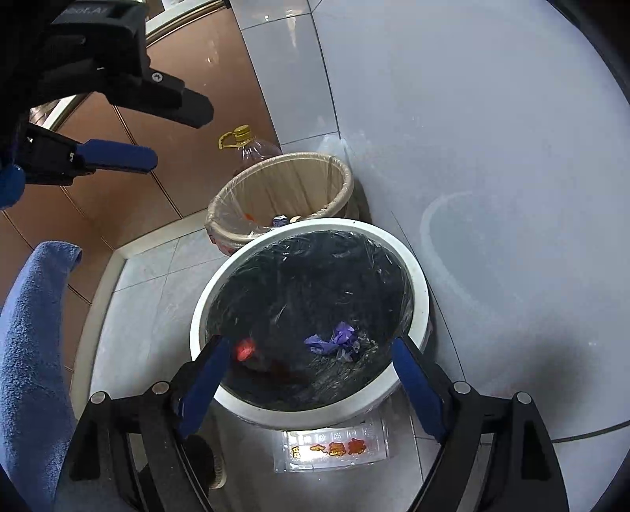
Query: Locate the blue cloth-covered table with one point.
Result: I don't see the blue cloth-covered table anywhere in the frame.
Query: what is distance of the black-lined white bin located at (421,275) to the camera
Round it. Tell me briefly.
Result: Depth: 21 centimeters.
